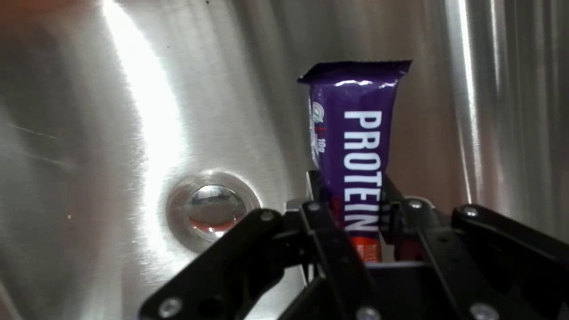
What depth does the camera see the spot at pixel (319,87) at? Round it.
13 centimetres.
Distance, the spot at pixel (371,38) to the purple bar at (360,142)? Round it.
9 centimetres.
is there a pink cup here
Nope.
does the drain sit further than 60 centimetres away from the lens
Nope.
